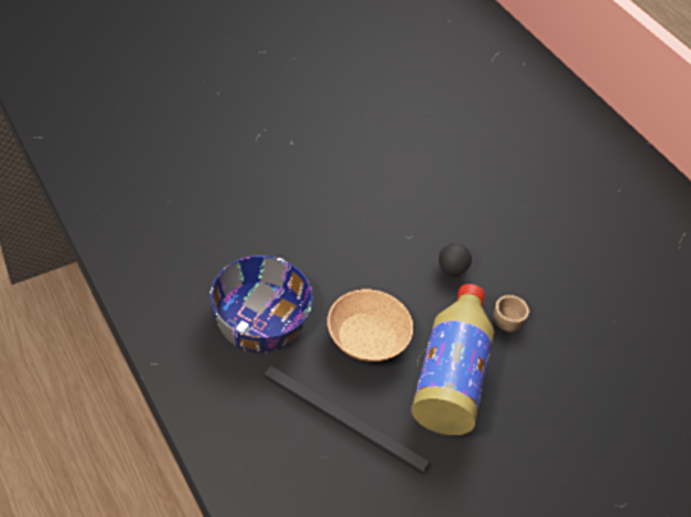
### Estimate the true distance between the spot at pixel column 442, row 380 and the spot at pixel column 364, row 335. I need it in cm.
13.2 centimetres

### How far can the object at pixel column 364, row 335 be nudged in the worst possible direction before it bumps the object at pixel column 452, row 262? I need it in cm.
8.5 centimetres

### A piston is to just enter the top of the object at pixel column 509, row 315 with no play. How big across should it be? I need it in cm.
3.3 centimetres

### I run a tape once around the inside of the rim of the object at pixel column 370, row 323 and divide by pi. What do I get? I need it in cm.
9.3 centimetres

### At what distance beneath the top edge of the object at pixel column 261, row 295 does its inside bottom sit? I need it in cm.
4.0 centimetres

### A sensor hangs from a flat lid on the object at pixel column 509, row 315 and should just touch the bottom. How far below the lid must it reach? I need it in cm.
1.8 centimetres

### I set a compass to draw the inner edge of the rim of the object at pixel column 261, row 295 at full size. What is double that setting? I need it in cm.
11.2 centimetres

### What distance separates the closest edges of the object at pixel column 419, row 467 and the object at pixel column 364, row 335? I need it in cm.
5.7 centimetres

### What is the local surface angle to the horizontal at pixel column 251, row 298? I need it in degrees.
0°

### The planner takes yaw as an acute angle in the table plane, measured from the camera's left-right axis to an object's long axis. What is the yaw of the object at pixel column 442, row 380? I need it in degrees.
75°

